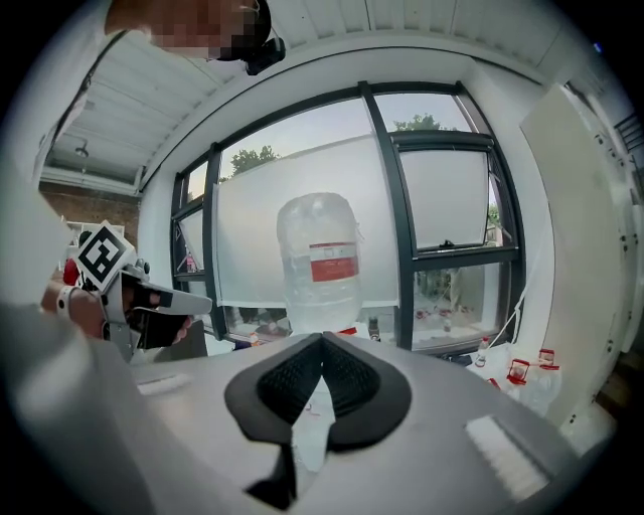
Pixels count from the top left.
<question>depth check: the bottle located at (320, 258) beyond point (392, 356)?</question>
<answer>yes</answer>
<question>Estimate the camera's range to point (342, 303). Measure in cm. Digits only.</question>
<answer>39.9</answer>
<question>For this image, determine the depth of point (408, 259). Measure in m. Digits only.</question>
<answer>0.804</answer>
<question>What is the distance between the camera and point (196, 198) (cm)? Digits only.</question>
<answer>141.1</answer>
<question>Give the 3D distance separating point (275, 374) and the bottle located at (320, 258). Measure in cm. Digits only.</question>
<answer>31.9</answer>
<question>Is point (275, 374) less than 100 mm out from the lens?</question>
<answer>yes</answer>
